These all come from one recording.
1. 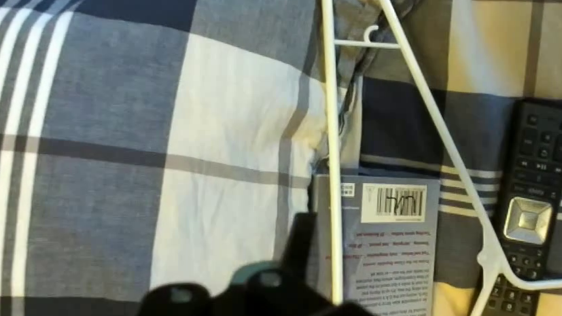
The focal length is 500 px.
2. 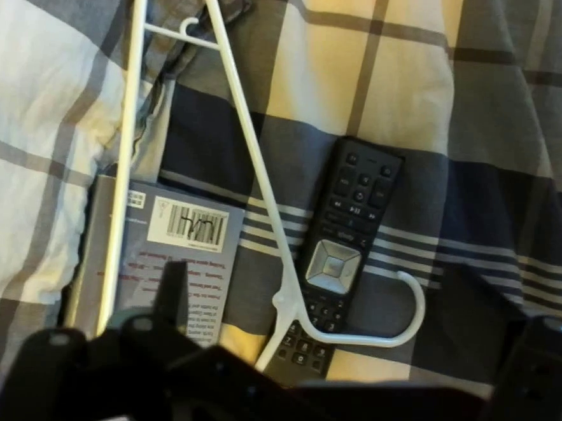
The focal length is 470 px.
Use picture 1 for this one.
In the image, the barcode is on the right.
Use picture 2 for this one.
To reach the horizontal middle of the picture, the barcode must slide right.
